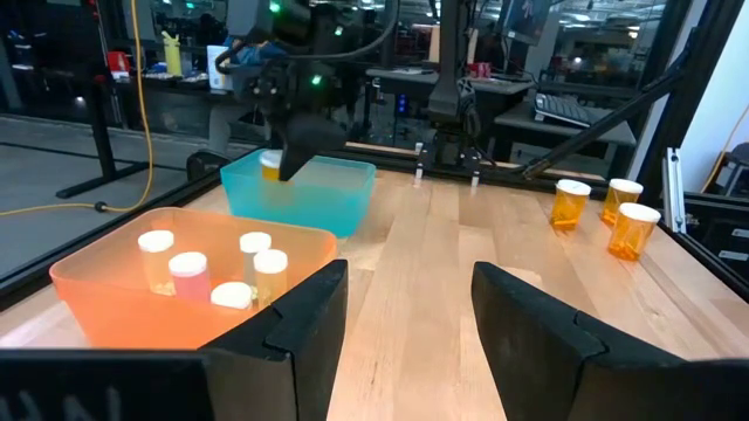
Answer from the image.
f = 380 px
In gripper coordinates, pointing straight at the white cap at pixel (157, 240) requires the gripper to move down.
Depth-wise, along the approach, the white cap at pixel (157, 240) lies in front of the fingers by 196 mm.
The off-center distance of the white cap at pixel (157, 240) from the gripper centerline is 198 mm to the left.
